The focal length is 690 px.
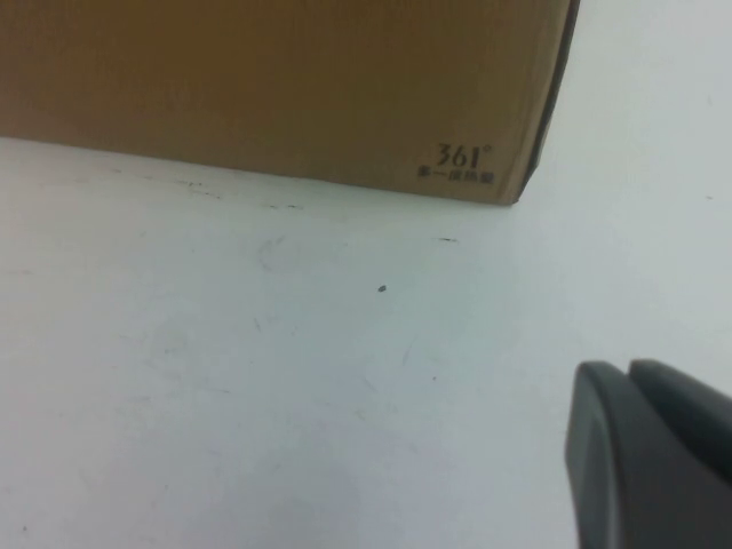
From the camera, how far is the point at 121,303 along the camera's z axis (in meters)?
0.312

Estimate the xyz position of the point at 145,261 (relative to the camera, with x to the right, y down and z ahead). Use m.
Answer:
(-0.101, -0.010, 0.333)

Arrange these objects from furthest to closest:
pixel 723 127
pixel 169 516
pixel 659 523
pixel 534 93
pixel 723 127
pixel 534 93
pixel 169 516
pixel 659 523

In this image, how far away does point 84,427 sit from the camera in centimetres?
26.5

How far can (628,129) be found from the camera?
16.76 inches

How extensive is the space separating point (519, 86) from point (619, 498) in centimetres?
25.7

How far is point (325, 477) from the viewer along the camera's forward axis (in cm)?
25.3

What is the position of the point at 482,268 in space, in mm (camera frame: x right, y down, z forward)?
(61, -7, 336)

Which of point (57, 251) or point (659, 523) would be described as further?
point (57, 251)

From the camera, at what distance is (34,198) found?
364 mm

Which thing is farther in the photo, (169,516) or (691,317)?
(691,317)

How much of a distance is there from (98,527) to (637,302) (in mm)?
247

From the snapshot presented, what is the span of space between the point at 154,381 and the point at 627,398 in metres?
0.220

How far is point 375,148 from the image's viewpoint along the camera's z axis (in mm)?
348

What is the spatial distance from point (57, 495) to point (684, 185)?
0.346 meters

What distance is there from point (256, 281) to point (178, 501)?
0.371 feet

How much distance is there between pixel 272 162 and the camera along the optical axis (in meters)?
0.369

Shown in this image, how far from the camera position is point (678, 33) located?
51.8 cm

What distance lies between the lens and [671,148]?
412mm

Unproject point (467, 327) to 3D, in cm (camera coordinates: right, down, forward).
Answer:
(5.0, 2.0, 30.8)

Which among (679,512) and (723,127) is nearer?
(679,512)

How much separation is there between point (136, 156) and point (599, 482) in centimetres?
34.2

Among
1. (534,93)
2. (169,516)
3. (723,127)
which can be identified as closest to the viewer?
(169,516)
